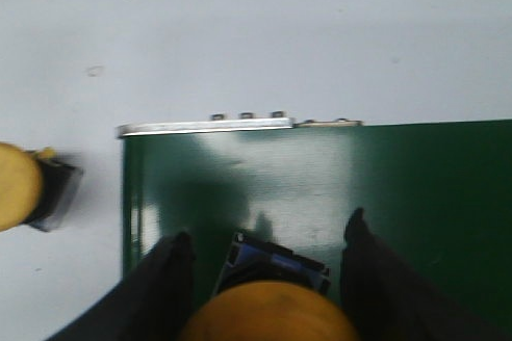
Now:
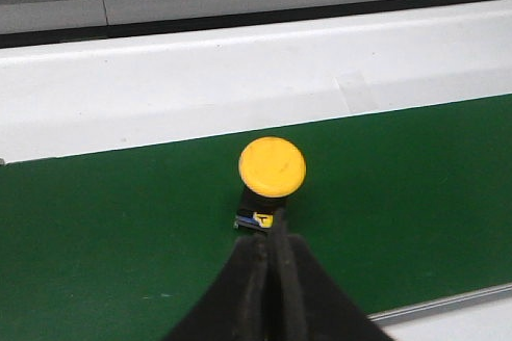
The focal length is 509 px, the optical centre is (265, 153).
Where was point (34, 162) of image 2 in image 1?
[334, 129]
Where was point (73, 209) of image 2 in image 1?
[387, 209]
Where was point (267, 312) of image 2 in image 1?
on the gripper
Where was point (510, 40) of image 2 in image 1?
out of view
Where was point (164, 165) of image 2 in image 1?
out of view
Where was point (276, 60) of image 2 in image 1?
out of view
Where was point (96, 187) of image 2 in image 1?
[417, 179]
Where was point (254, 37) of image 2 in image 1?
out of view
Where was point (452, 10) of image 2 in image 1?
out of view
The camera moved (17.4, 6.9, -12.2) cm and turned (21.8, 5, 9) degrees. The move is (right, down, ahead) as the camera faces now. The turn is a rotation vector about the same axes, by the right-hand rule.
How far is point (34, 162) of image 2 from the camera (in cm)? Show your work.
In image 1: (334, 129)
Lens distortion: small
With the camera's turn undone = (334, 129) rotated by (-21.8, -5, -9) degrees = (302, 320)
Disparity in x = 302 − 34 = 268 px
Pixels from centre = 302 − 265 = 37 px
Depth = (focal length × move right − pixels from centre × move ahead) / disparity = (509 × 17.4 − 37 × (-12.2)) / 268 = (8856.6 − (-451.4)) / 268 = 9308 / 268 = 34.7 cm
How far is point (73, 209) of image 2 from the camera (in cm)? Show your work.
In image 1: (387, 209)
Lens distortion: small
With the camera's turn undone = (387, 209) rotated by (-21.8, -5, -9) degrees = (376, 401)
Disparity in x = 376 − 73 = 303 px
Pixels from centre = 376 − 265 = 111 px
Depth = (focal length × move right − pixels from centre × move ahead) / disparity = (509 × 17.4 − 111 × (-12.2)) / 303 = (8856.6 − (-1354.2)) / 303 = 10210.8 / 303 = 33.7 cm
